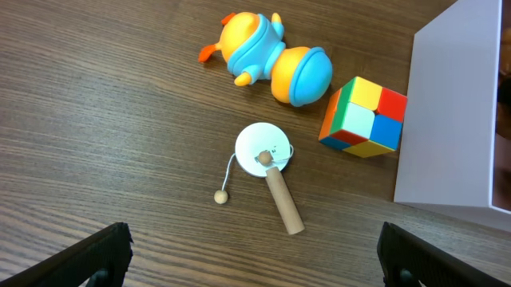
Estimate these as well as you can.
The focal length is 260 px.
**Question:** Give me the fingertip distance to the colour cube.
a: 15 centimetres
b: 8 centimetres
**Answer:** a

**Question:** Gripper needs to go left or right to reach the wooden handle?
a: right
b: left
**Answer:** a

**Question:** fingertips to the wooden handle, forward component along the gripper's axis only?
a: 18 centimetres
b: 10 centimetres
**Answer:** b

